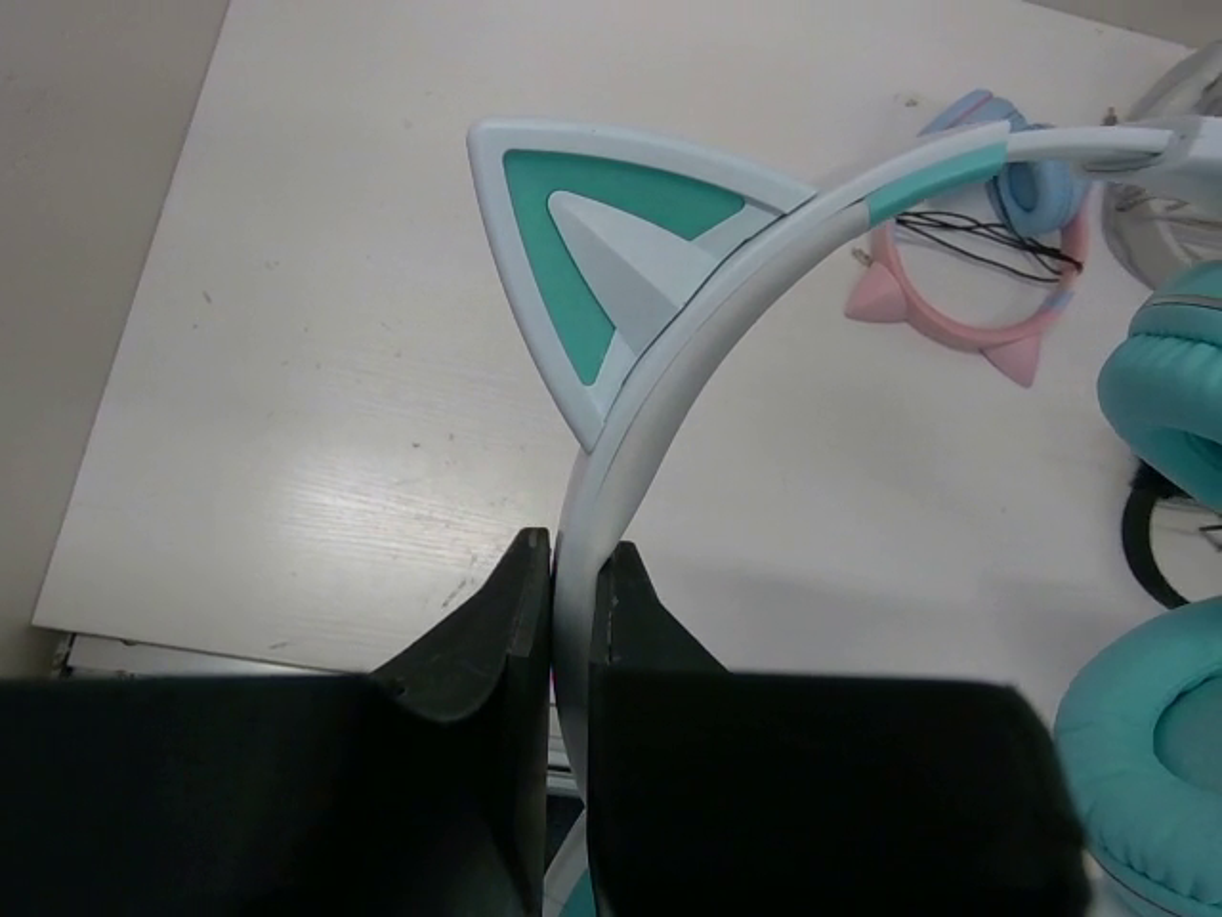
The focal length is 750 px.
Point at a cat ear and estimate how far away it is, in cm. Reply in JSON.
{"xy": [608, 224], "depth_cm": 11.7}
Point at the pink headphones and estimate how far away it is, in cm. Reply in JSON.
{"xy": [1037, 199], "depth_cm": 60.1}
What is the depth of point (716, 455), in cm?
57.2
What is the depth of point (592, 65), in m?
0.624
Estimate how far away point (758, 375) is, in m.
0.590
